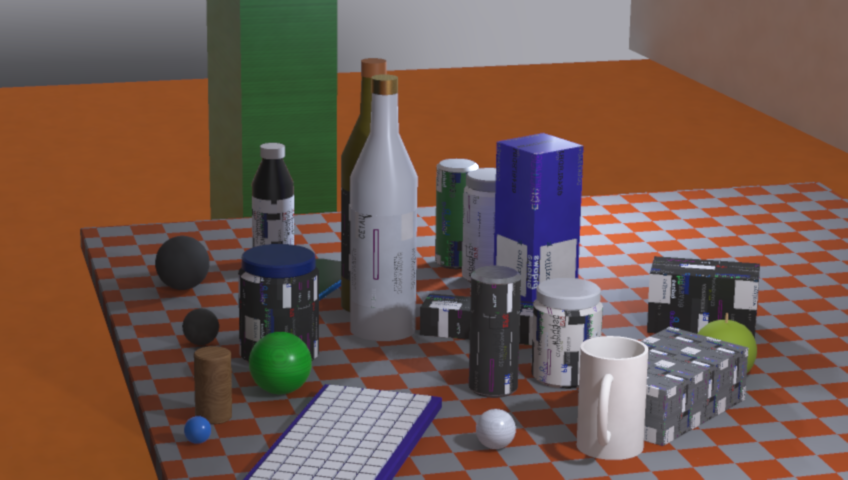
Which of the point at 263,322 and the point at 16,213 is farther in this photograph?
the point at 16,213

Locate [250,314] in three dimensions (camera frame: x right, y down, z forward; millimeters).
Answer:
(-190, 82, 2182)

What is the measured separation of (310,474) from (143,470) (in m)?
1.804

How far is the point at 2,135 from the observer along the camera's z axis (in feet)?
19.472

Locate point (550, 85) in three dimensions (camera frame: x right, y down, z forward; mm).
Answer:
(424, -518, 6667)

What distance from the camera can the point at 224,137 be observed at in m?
3.502

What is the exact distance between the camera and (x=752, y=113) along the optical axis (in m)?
6.328

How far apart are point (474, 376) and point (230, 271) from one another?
0.508 meters

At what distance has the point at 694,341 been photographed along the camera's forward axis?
83.68 inches

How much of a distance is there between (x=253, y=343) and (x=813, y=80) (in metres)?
4.115

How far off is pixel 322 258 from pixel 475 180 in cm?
24.2

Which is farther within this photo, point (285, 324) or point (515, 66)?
point (515, 66)

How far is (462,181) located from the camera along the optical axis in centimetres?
250.4

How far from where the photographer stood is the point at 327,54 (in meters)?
3.317

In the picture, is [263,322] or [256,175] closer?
[263,322]

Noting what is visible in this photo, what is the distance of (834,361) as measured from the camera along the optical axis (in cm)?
224.5

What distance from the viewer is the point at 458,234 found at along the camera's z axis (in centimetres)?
252.4
